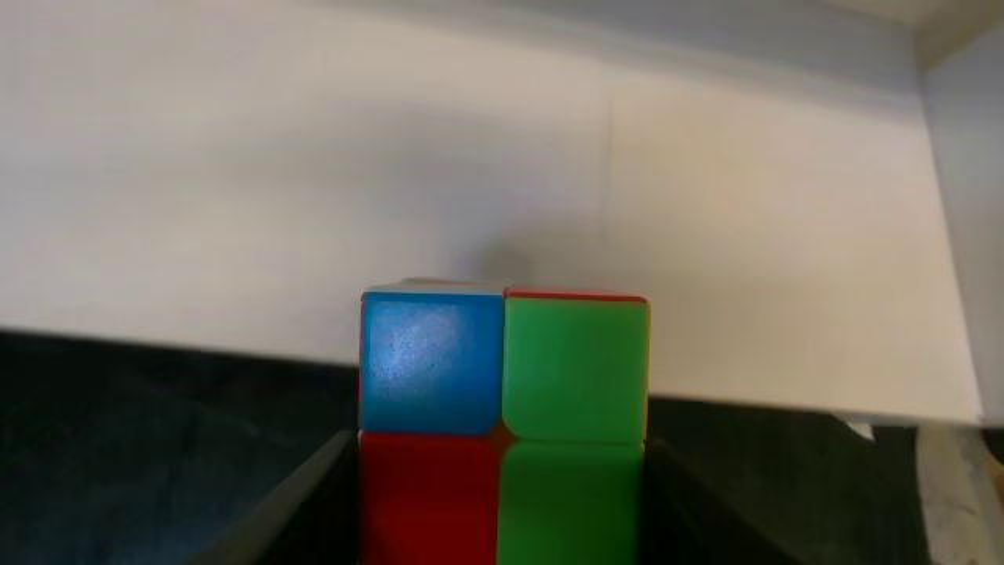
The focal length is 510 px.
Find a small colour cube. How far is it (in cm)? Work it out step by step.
Pixel: (430, 476)
Opposite edges: (361, 498), (496, 498)
Size in the image = 496 - 361 = 135 px
Physical size ≈ 2.3 cm
Distance from the camera = focal length · physical size / size in the image = 510 · 2.3 / 135 = 8.7 cm
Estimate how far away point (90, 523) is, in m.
0.219
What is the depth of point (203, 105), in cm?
20.7
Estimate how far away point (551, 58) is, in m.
0.251
